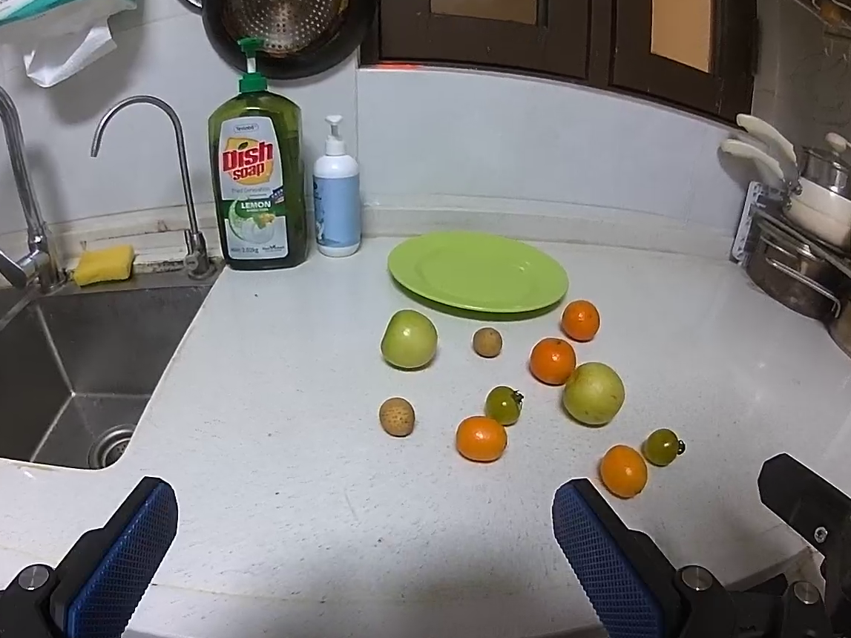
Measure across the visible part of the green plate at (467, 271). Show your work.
True size: about 22.0 cm
Edge pixels: (389, 258), (568, 285)
Size in the image = sqrt((568 - 389)^2 + (285 - 258)^2) = 181 px
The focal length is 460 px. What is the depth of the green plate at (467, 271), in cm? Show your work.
Depth = focal length * true size / size in the image = 460 * 22.0 / 181 = 55.9 cm
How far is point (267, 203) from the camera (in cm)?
51.8
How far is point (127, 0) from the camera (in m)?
0.40
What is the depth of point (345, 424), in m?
0.34
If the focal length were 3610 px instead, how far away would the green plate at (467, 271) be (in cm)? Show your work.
Depth = focal length * true size / size in the image = 3610 * 22.0 / 181 = 438.8 cm
